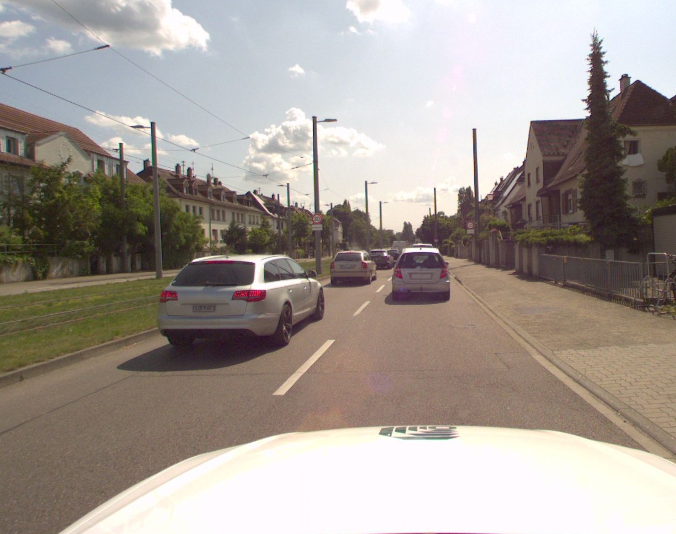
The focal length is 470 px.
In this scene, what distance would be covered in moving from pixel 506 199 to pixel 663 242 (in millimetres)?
36922

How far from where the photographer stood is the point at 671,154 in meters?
20.9

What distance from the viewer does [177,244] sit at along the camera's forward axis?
50526 mm

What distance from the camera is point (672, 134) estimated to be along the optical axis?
23966 millimetres

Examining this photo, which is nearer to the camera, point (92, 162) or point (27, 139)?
point (27, 139)

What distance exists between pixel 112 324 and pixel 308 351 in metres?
4.76

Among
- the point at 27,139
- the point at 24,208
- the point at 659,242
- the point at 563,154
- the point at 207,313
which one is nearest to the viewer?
the point at 207,313

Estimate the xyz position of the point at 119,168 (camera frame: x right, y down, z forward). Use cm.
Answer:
(-2125, -988, 5127)

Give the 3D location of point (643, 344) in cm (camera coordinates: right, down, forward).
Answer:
(452, 113, 640)

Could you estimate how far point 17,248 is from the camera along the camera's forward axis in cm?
3309

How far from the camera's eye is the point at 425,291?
43.8 feet

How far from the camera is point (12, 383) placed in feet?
20.8

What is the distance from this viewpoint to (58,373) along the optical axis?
22.2 ft

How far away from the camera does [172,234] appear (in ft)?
154

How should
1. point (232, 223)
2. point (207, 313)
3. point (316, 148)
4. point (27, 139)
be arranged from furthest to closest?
1. point (232, 223)
2. point (27, 139)
3. point (316, 148)
4. point (207, 313)

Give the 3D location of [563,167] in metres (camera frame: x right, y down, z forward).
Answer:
(16.27, -7.05, 31.47)

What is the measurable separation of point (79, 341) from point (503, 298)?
10.3m

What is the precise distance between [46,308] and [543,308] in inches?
525

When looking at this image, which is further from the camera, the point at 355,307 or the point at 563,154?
the point at 563,154

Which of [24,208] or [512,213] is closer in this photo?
[24,208]

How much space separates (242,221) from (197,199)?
57.5 feet

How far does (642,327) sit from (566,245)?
475 inches

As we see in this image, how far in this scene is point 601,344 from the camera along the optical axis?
6.57 metres
